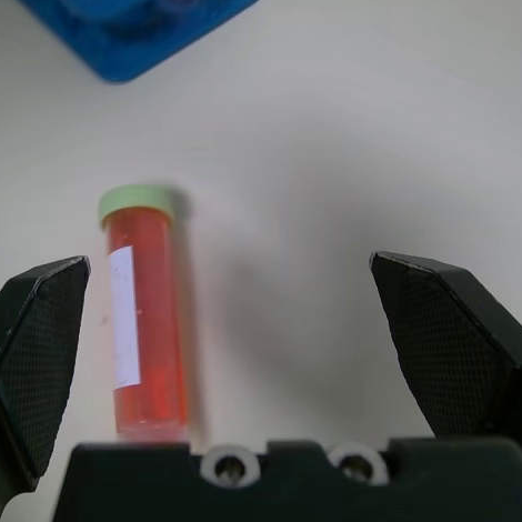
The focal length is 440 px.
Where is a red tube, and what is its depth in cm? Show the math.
Pixel: (143, 308)
Opposite edges: (111, 315), (178, 310)
Size in the image = √((178 − 111)² + (315 − 310)²) = 67 px
Physical size ≈ 2.8 cm
Distance from the camera = focal length × physical size ÷ size in the image = 440 × 2.8 ÷ 67 = 18.4 cm
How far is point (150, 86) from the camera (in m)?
0.249
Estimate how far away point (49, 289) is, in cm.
7.8
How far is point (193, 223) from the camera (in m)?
0.210
